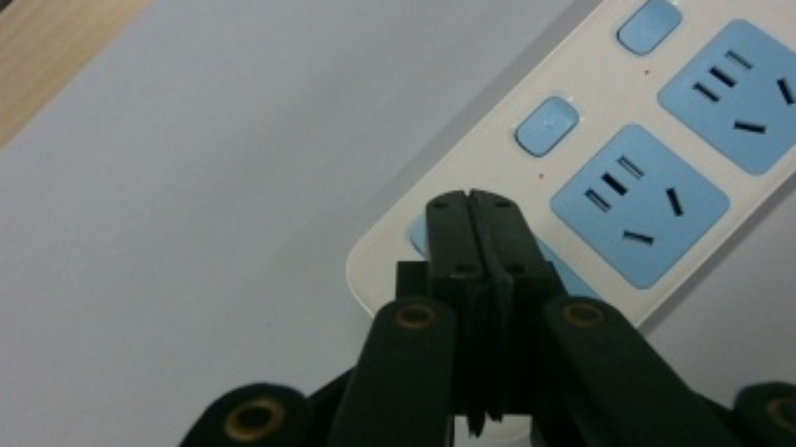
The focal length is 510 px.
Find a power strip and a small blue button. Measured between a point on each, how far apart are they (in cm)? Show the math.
Power strip: pixel (660, 123), depth ≈ 14.0 cm
Small blue button: pixel (653, 22), depth ≈ 14.7 cm
Difference across the image ≈ 3.0 cm
Depth difference = 14.7 − 14.0 = 0.7 cm
Straight-line distance = √(difference across the image² + depth difference²) = √(3.0² + 0.7²) = 3.1 cm
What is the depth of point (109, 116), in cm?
22.2
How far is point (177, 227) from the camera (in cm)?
20.1
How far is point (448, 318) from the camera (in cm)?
7.2
